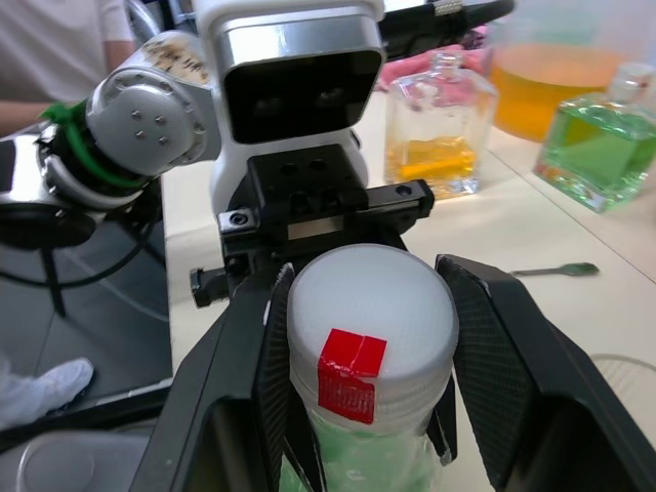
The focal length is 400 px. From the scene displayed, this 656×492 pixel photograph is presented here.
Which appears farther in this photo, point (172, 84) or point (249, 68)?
point (172, 84)

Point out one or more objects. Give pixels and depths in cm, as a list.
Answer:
- thin silver spoon [559,271]: 35.3 cm

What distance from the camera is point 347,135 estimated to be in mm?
143

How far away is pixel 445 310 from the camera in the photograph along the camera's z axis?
8.4 cm

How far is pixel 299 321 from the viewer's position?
83mm

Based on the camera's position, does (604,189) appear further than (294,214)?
Yes

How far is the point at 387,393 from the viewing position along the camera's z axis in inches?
2.93

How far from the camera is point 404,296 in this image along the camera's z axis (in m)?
0.086

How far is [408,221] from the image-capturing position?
0.146 m

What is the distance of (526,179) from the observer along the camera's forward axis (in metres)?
0.459

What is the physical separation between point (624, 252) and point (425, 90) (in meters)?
0.236

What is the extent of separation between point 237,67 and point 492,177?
0.427m

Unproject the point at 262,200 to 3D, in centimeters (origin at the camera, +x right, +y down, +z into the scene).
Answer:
(-2.0, -1.2, 12.5)

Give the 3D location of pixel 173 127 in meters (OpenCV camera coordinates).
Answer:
(-0.080, -0.059, 0.209)

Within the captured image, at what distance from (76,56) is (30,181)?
807 mm

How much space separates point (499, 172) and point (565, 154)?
0.227ft

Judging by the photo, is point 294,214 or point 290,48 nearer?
point 290,48

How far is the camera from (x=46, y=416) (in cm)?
92.5
